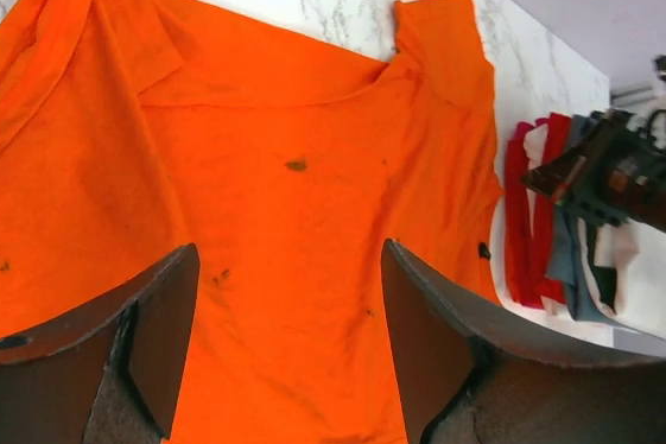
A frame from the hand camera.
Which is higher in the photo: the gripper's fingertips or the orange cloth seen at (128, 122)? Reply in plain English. In the photo, the orange cloth seen at (128, 122) appears higher than the gripper's fingertips.
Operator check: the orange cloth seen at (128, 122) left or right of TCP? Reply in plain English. Going by the photo, left.
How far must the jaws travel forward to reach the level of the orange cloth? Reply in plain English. Roughly 16.4 centimetres ahead of the tips.
